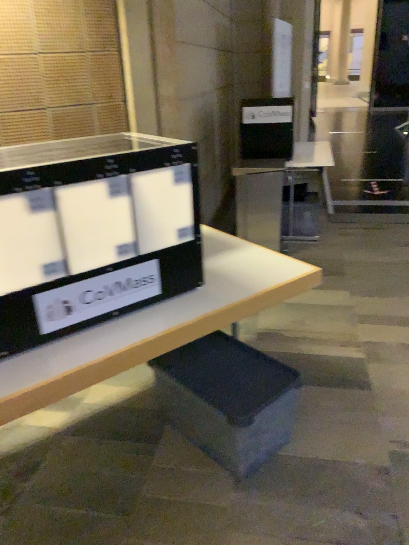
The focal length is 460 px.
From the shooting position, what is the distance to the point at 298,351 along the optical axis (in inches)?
101

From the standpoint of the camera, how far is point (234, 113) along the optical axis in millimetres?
4953

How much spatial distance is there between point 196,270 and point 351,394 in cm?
111

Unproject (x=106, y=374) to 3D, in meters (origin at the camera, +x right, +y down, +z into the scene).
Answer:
(-0.29, 0.32, 1.34)

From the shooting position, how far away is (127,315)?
4.90 ft

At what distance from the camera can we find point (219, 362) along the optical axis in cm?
194

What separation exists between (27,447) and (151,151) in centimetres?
142

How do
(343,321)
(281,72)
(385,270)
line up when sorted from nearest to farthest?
(343,321) < (385,270) < (281,72)

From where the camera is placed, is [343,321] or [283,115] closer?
[343,321]

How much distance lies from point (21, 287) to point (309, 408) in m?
1.46

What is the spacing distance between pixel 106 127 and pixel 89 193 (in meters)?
1.34

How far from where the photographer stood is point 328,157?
4934 mm

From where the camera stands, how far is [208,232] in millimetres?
2166

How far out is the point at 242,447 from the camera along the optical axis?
175cm

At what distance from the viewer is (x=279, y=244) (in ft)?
13.0

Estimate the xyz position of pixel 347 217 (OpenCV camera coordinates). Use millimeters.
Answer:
(1501, -516, 4758)

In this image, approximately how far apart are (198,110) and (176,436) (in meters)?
3.08

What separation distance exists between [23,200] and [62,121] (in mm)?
1304

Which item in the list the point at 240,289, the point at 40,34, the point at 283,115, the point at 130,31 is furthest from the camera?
the point at 283,115

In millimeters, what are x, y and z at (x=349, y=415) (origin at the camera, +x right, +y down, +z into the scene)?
(661, 674, 2064)

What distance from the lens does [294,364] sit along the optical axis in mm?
2461

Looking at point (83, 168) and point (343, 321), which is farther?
point (343, 321)
